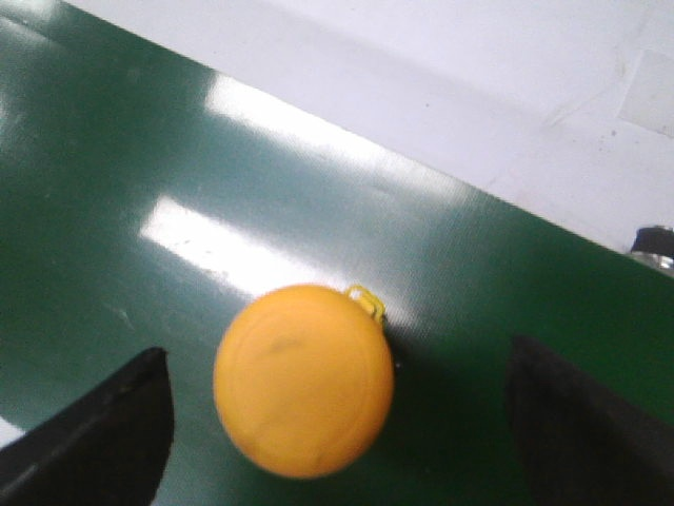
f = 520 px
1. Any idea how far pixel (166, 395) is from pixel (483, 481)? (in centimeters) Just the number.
10.7
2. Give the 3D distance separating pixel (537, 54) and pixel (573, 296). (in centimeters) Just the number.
15.2
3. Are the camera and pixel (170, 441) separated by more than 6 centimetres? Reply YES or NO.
YES.
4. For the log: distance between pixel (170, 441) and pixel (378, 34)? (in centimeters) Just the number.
23.6
